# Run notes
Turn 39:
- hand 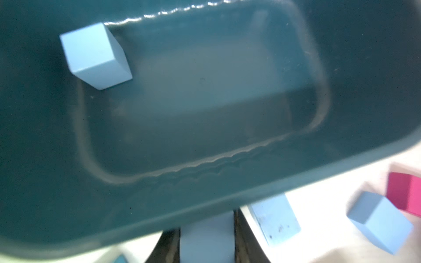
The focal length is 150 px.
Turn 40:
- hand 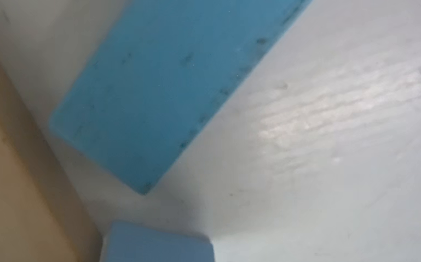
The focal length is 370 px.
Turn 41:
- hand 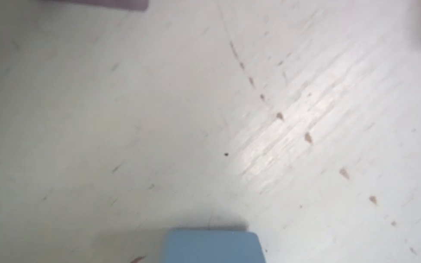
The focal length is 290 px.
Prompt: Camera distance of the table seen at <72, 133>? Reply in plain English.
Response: The estimated depth of the table seen at <72, 133> from the camera is 3.3 in.

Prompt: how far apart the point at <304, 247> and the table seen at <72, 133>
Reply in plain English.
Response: The distance of the point at <304, 247> from the table seen at <72, 133> is about 3.4 in.

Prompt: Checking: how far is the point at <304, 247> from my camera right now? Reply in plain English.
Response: The point at <304, 247> has a depth from the camera of 4.0 in.

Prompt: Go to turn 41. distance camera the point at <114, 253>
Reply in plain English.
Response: As far as I can tell, the point at <114, 253> is 3.7 in from the camera.

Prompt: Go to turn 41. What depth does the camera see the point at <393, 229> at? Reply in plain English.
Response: Along the camera's viewing axis, the point at <393, 229> is 4.1 in out.

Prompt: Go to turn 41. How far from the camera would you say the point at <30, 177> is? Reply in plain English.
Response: Relative to the camera, the point at <30, 177> sits at a depth of 3.4 in.

